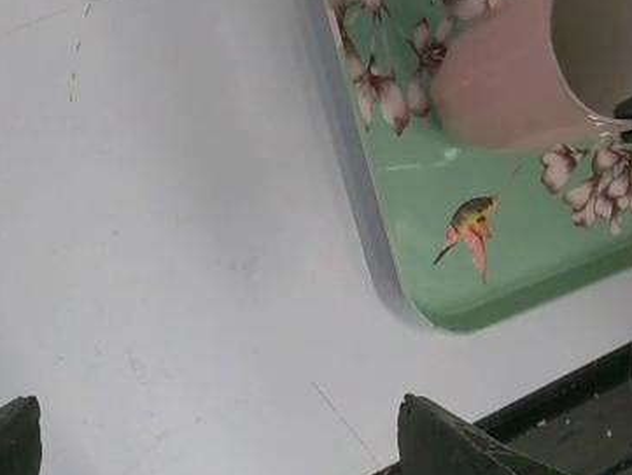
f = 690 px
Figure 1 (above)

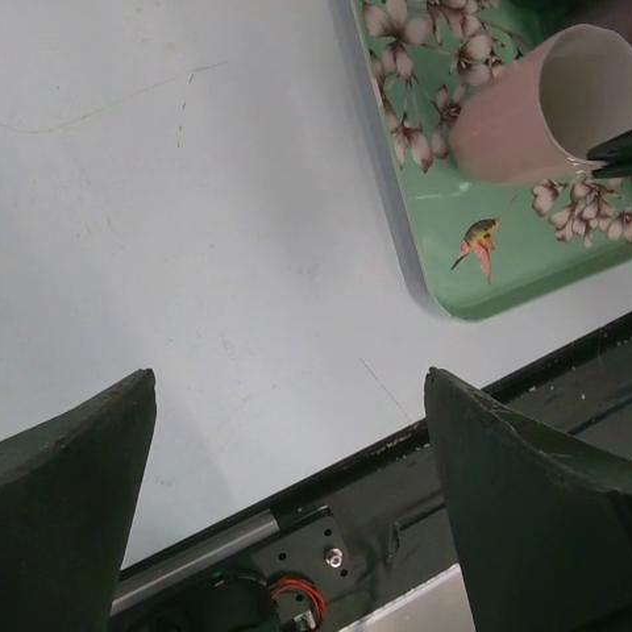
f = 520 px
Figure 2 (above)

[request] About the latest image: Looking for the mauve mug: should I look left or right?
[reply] Right
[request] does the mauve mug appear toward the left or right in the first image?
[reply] Right
